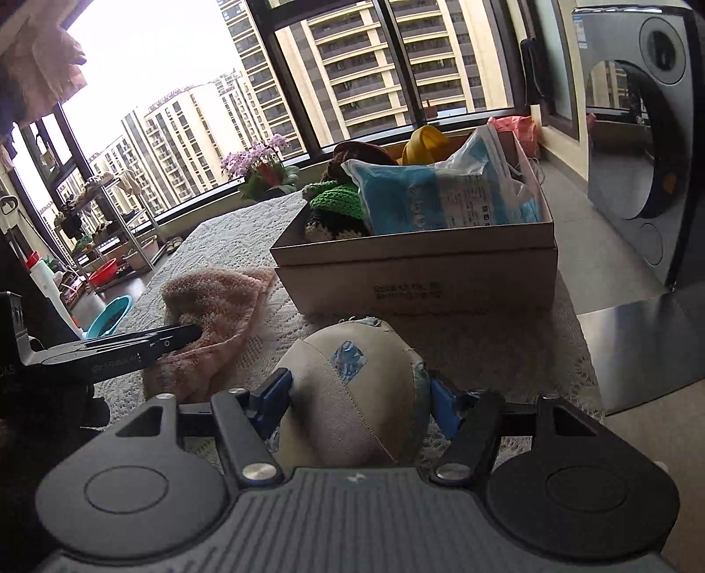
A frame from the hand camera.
Input: I want to know how far the point at pixel x=417, y=263 is from the camera. (in centimeters)
Output: About 21.1 cm.
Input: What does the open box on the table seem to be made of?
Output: Cardboard
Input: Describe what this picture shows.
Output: A gripper is around a worn, beige ball-like object on a cloth-covered table, with an open box of items behind it and apartment buildings visible through the windows.
Input: Can you tell me which is farther away, point x=547, y=125 or point x=122, y=208?
Output: Point x=122, y=208.
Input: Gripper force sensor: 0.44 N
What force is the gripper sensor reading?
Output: 0.44 N
Input: The beige ball at pixel x=352, y=392 is how far from the camera? (in centimeters)
Output: About 11.2 cm.
Input: From point x=599, y=271, how far is the point at pixel x=417, y=263? (in centimeters)
Output: About 99.6 cm.
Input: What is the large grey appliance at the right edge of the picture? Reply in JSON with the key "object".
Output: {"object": "front-loading washing machine"}
